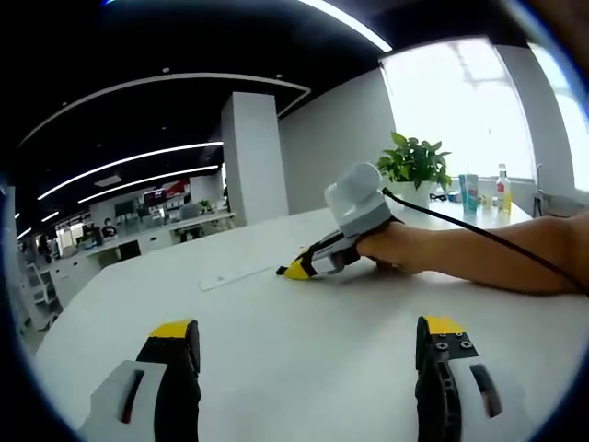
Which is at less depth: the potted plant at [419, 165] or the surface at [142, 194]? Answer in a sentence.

Comparing the potted plant at [419, 165] and the surface at [142, 194], the smaller distance from the camera belongs to the potted plant at [419, 165].

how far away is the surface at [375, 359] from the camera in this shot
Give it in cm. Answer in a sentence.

The surface at [375, 359] is at a depth of 12.7 cm.

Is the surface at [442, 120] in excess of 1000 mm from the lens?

Yep

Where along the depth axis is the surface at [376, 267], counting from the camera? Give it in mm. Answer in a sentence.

In camera coordinates, the surface at [376, 267] has a depth of 297 mm.

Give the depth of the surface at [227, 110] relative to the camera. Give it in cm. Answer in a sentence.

The depth of the surface at [227, 110] is 242.4 cm.

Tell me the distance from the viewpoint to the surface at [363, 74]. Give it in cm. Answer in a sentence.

Along the camera's viewing axis, the surface at [363, 74] is 207.5 cm out.

